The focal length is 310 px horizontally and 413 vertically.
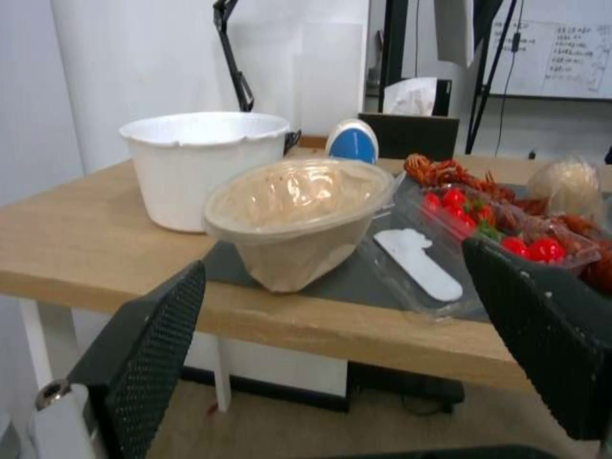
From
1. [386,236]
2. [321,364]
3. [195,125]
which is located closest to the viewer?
[386,236]

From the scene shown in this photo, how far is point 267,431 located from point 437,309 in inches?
38.21

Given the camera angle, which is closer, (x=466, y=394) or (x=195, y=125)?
(x=195, y=125)

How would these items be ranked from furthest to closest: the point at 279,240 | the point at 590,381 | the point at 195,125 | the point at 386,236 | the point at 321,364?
the point at 321,364 → the point at 195,125 → the point at 386,236 → the point at 279,240 → the point at 590,381

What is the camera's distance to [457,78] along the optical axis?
2501 mm

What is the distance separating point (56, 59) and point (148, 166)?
81.2cm

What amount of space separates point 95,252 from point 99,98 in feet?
2.611

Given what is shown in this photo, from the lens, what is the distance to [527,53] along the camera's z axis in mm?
2213

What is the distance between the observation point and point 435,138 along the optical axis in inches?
28.40

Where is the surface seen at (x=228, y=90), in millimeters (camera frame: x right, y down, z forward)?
(-217, -302, 881)

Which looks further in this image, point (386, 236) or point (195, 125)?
point (195, 125)

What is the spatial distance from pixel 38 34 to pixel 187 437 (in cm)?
100.2

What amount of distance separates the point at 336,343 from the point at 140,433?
0.188 m

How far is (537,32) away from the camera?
2.172 metres

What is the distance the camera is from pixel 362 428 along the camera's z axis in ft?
3.588

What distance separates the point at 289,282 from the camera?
27.5cm

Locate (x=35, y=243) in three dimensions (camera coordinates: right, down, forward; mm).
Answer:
(-319, 10, 363)

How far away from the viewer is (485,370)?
230 millimetres

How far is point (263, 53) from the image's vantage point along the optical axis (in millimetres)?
836

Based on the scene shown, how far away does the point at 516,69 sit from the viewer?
7.385 ft

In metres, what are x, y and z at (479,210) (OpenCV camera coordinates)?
(0.217, -0.021, 0.386)

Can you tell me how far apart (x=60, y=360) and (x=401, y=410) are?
3.498 ft

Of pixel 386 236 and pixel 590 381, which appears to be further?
pixel 386 236
